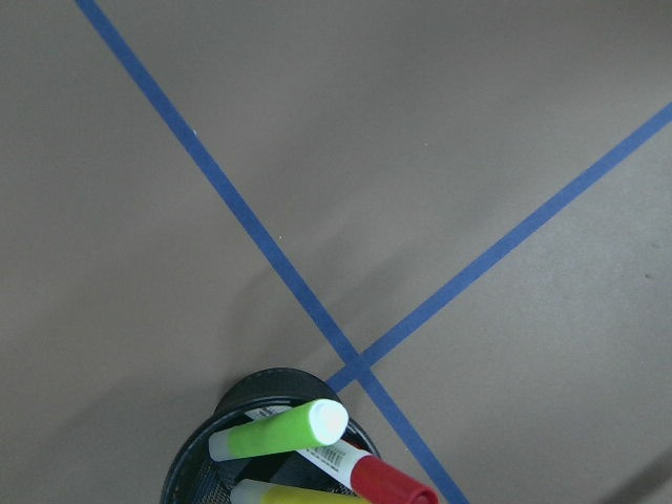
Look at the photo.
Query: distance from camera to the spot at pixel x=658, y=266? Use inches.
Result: The spot at pixel x=658, y=266 sits about 12.5 inches away.
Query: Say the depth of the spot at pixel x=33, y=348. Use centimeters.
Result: Roughly 27.6 centimeters from the viewpoint.
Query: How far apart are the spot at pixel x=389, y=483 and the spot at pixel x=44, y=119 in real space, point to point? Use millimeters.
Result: My estimate is 276 millimeters.
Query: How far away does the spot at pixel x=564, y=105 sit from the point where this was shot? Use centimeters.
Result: The camera is 32.1 centimeters from the spot at pixel x=564, y=105.
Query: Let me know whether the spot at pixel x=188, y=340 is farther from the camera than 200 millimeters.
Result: yes
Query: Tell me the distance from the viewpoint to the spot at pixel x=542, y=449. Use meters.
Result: The spot at pixel x=542, y=449 sits about 0.298 meters away.
